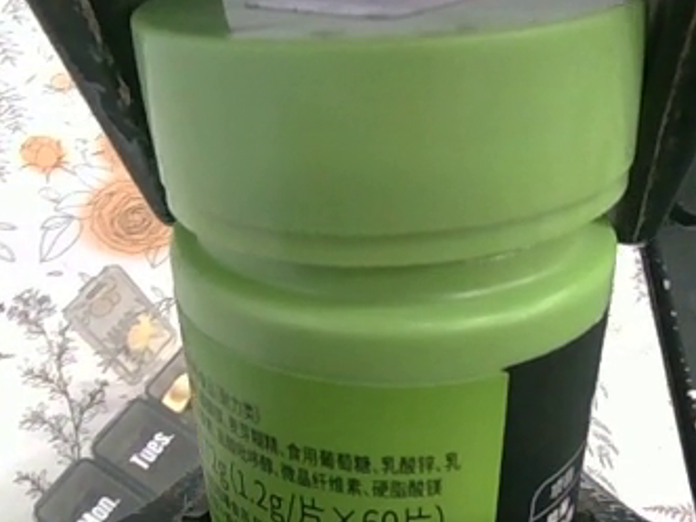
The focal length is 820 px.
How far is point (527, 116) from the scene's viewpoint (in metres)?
0.066

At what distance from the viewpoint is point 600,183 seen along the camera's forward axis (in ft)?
0.245

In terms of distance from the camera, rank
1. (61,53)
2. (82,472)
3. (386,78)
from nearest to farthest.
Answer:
(386,78)
(61,53)
(82,472)

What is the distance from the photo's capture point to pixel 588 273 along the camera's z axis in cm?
7.9

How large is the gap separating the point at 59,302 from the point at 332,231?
0.304 m

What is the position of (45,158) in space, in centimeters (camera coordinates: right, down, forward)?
(-13.7, -4.6, 39.0)

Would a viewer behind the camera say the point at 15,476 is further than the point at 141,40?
Yes

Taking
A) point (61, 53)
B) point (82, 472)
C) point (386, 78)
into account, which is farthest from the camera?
point (82, 472)

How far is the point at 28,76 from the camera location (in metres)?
0.417

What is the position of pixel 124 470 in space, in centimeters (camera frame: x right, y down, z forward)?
(-7.9, 7.4, 28.6)

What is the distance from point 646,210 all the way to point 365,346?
3.9cm

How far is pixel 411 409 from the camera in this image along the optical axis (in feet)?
0.248

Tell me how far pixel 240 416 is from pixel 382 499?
0.66 inches

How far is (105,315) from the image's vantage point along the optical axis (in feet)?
1.134

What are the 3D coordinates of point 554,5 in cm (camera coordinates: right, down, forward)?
(1.8, -2.2, 7.3)

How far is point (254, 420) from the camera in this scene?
8.2 cm

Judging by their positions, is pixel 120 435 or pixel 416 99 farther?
pixel 120 435

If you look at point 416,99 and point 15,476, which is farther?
point 15,476

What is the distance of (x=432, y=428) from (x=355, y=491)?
0.036 feet

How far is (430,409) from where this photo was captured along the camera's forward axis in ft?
0.248

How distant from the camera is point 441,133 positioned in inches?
2.56

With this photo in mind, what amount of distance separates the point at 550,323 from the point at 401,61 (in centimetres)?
2.9
